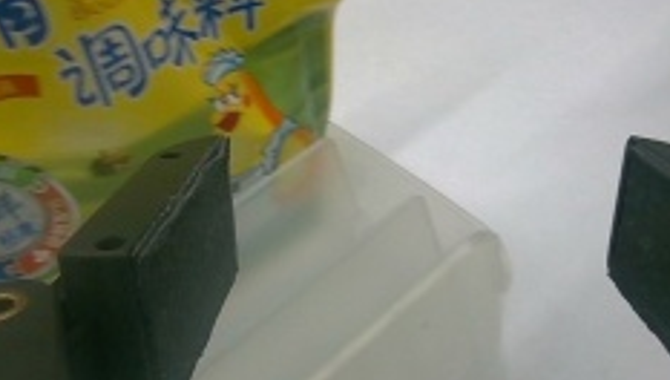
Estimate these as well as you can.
What's the camera depth reading for the spot at <125, 243>? 7.7cm.
Would you say the spot at <619, 251> lies more than 7cm from where the camera is? Return a boolean. True
depth of the spot at <547, 309> 22.5cm.
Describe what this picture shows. Two dark gripper fingers are seen in front of a clear, folded or tiered plastic object and a yellow and green package with blue Chinese lettering and a cartoon character, against a white surface.
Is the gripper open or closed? The gripper is open.
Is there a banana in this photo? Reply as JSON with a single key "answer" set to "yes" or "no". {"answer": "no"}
